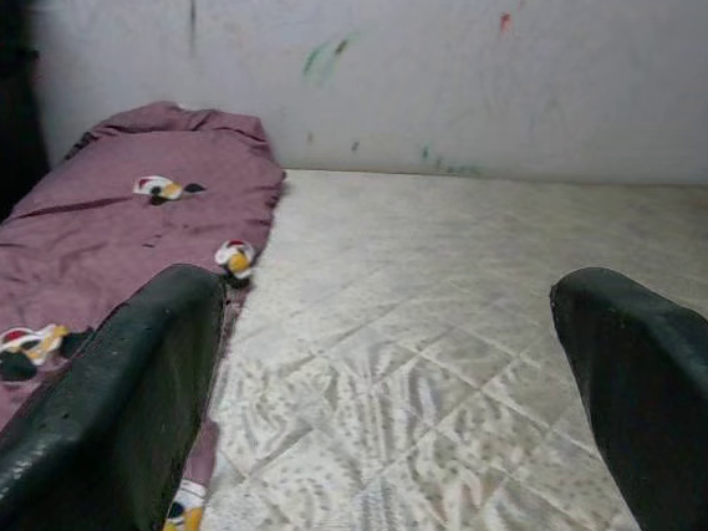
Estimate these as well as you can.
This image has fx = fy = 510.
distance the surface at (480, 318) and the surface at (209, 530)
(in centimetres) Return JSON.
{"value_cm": 47.6}
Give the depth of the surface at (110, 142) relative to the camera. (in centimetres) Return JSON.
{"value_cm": 111.3}
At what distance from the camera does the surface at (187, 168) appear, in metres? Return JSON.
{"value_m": 1.075}
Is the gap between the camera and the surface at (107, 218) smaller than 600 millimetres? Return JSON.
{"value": false}
